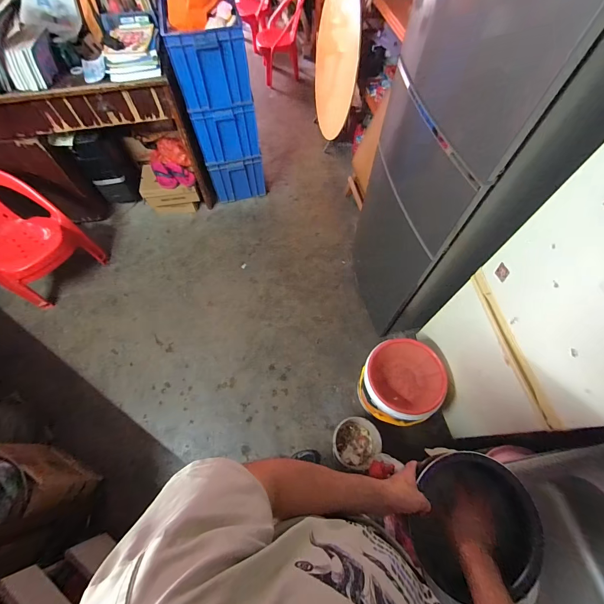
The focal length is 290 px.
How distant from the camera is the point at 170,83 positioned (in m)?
1.466

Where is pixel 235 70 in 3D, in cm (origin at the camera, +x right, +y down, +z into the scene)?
(-34.0, -118.3, 150.0)

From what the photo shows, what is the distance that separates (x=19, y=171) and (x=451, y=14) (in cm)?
217.3

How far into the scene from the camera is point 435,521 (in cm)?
62.9

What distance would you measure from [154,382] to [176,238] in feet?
3.304

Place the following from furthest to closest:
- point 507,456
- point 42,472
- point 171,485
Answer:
point 42,472, point 507,456, point 171,485

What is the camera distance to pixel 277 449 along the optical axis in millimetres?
1443

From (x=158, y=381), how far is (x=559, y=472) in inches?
66.15

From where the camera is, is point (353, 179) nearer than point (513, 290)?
No

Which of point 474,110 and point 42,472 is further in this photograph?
point 42,472

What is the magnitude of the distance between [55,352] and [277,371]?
1301 mm

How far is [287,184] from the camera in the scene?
7.883ft

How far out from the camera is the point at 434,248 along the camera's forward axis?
96.0 centimetres

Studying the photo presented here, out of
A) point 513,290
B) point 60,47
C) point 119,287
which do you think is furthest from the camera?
point 119,287

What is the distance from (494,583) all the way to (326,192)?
234.3 cm

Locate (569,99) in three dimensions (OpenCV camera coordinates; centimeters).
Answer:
(57.4, -43.4, 63.0)

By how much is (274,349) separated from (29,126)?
1751mm

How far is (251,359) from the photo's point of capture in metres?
1.641

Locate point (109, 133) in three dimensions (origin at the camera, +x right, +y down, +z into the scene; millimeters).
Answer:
(-1185, -1041, 1812)

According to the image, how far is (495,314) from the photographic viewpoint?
0.964 m

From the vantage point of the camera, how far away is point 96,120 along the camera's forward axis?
60.26 inches

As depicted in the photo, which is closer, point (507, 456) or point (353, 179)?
point (507, 456)

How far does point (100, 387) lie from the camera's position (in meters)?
1.590
